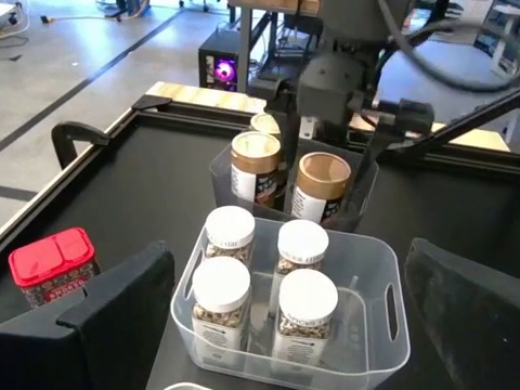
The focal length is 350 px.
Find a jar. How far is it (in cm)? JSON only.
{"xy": [323, 177], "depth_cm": 38.3}
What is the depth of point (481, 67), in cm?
325.0
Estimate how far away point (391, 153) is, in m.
0.619
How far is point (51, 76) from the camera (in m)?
2.742
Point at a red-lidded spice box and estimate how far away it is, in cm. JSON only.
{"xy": [53, 265], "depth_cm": 30.7}
